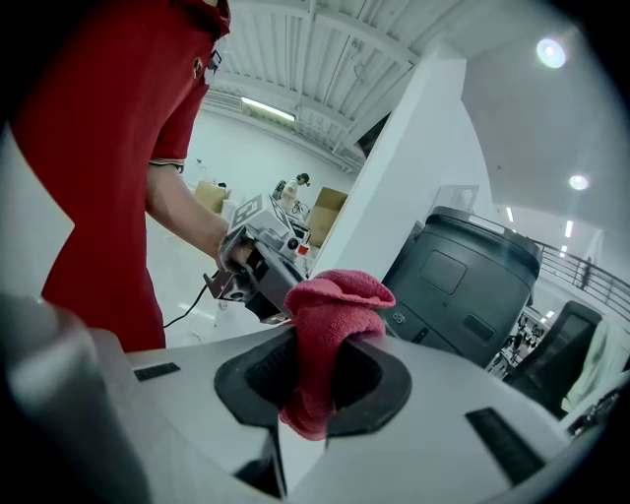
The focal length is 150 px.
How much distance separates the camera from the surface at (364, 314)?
about 3.3 in
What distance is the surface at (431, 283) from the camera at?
about 18.9 in
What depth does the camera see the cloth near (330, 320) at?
about 3.2 in
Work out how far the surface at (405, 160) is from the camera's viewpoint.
about 18.5 in
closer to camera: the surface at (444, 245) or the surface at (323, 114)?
the surface at (444, 245)
